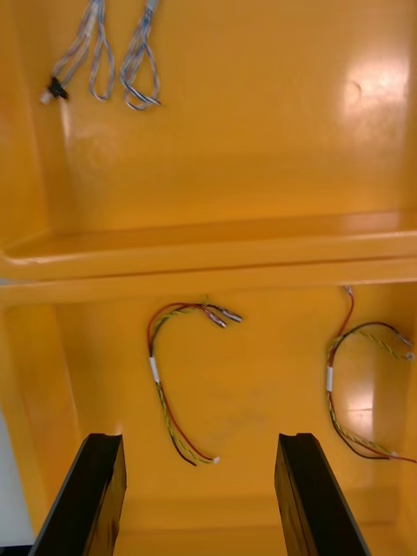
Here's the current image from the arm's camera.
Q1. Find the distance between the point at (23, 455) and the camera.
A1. It's 244 mm away.

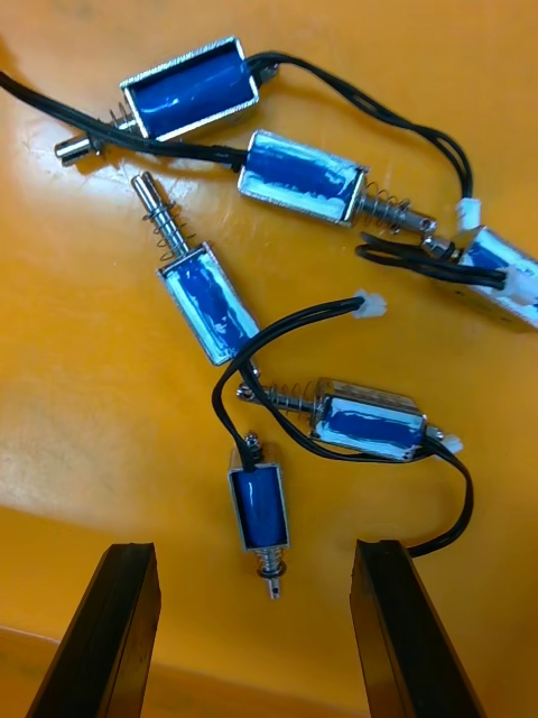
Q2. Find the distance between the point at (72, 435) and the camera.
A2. It's 139 mm away.

